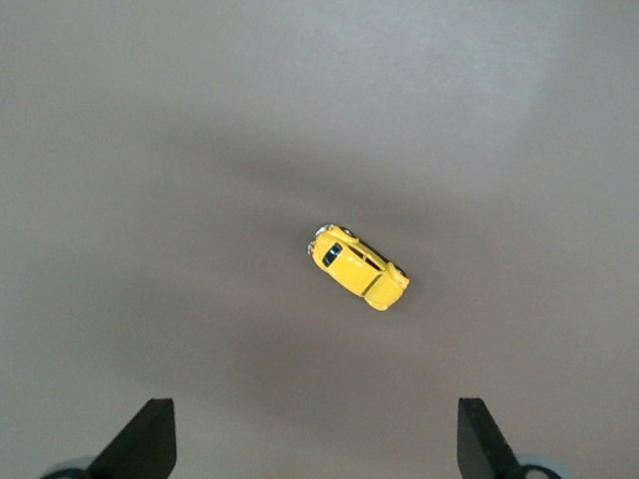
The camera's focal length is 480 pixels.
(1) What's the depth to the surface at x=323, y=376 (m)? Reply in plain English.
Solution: Looks like 0.551 m.
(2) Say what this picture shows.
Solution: It shows a yellow toy car on a bare grey surface, viewed from above with two dark gripper fingers at the bottom edge.
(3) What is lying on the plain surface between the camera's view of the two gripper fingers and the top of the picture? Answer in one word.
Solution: Car
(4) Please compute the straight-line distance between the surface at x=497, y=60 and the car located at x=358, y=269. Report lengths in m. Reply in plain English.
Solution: Straight line: 0.236 m.
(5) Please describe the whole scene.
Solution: A small yellow toy car with a rounded body sits near the middle of a plain grey surface, seen from above. Two black gripper fingers reach in at the bottom left and bottom right. Soft shadows fall across the surface, and nothing else is on it.
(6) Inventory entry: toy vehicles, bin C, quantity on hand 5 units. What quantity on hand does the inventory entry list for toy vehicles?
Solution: The entry lists 5 units on hand.
